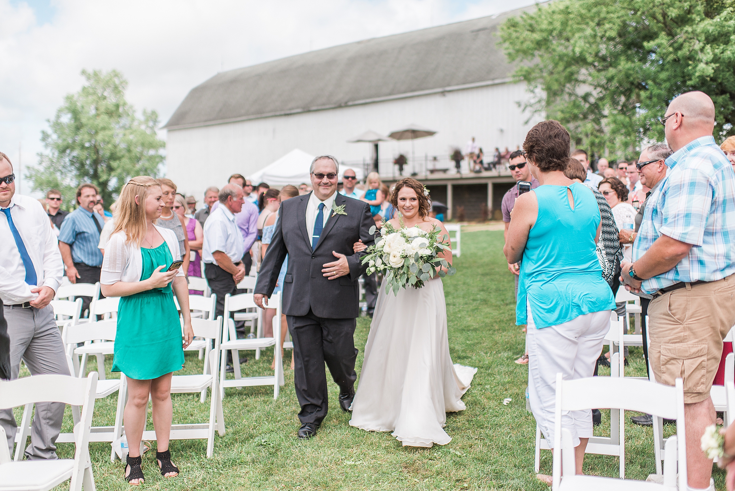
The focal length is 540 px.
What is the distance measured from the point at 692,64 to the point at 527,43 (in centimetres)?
791

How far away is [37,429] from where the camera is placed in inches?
150

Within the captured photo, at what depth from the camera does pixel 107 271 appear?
3.53m

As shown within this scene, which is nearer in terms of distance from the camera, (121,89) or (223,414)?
(223,414)

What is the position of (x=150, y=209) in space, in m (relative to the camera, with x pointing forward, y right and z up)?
(3.65, -1.47, 0.25)

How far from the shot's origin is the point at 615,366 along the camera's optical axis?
3762 millimetres

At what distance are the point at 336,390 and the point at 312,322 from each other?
133cm

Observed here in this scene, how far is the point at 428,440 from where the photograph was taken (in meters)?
4.11

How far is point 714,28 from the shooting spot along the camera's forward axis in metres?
15.3

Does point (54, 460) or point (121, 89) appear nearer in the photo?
point (54, 460)

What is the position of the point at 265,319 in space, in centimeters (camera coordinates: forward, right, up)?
(733, -139, -101)

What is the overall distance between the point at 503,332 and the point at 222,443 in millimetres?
4493

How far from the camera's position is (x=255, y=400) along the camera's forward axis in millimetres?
5418

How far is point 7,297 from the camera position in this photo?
11.8ft

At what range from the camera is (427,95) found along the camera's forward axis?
3319 centimetres

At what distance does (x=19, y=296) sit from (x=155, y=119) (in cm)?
4512

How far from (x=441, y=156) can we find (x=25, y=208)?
30.7 meters

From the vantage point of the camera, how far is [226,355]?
5977mm

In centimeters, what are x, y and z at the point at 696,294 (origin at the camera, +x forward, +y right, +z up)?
(276, 169, -25)

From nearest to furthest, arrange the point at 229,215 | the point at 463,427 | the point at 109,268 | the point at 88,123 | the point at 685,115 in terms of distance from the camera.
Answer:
the point at 685,115 → the point at 109,268 → the point at 463,427 → the point at 229,215 → the point at 88,123

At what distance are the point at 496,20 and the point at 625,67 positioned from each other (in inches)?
735

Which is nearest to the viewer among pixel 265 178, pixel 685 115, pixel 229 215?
pixel 685 115

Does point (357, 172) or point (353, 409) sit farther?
point (357, 172)
